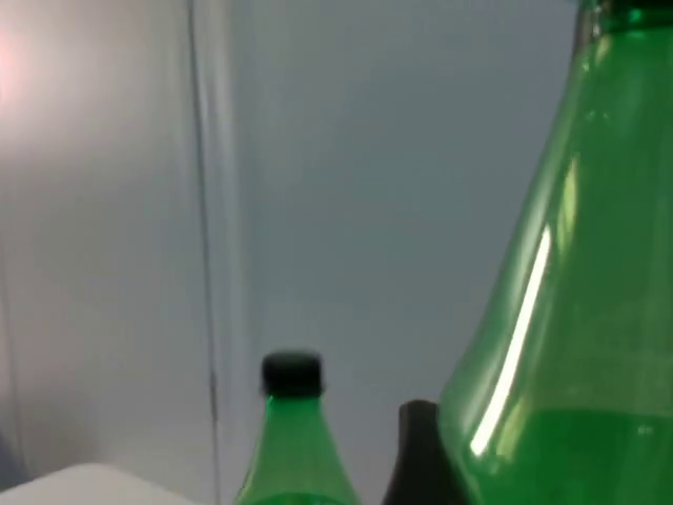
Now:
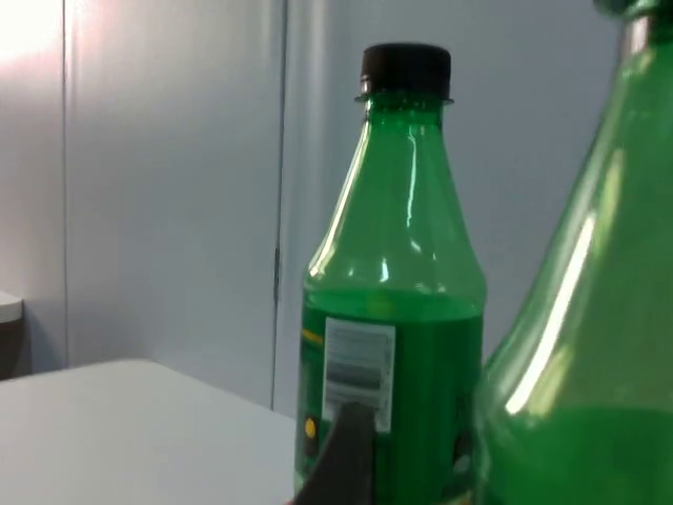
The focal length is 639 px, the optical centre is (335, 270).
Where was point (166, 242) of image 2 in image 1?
[111, 361]
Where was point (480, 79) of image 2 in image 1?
[364, 260]
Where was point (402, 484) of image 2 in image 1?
out of view
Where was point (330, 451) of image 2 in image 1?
on the gripper
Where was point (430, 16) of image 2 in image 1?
[323, 206]
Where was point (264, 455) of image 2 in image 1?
out of view
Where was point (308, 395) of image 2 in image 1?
out of view
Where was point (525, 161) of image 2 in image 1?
[402, 327]
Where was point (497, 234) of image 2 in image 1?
[387, 380]
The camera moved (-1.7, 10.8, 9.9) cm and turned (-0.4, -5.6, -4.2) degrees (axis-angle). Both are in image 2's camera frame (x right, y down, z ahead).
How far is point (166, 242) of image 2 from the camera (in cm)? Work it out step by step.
Match in image 1: (111, 361)
Lens distortion: small
Corrected for the turn = (111, 361) rotated by (0.4, 5.6, 4.2) degrees = (173, 340)
Shift in y = 340 − 242 = 98 px
Pixels from centre = 340 − 270 = 70 px
Depth = (focal length × move down − pixels from centre × move ahead) / shift = (639 × 10.8 − 70 × 9.9) / 98 = (6901.2 − 693) / 98 = 6208.2 / 98 = 63.3 cm
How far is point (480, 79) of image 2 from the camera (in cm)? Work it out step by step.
Match in image 1: (364, 260)
Lens distortion: small
Corrected for the turn = (364, 260) rotated by (0.4, 5.6, 4.2) degrees = (428, 260)
Shift in y = 260 − 79 = 181 px
Pixels from centre = 260 − 270 = -10 px
Depth = (focal length × move down − pixels from centre × move ahead) / shift = (639 × 10.8 − (-10) × 9.9) / 181 = (6901.2 − (-99)) / 181 = 7000.2 / 181 = 38.7 cm
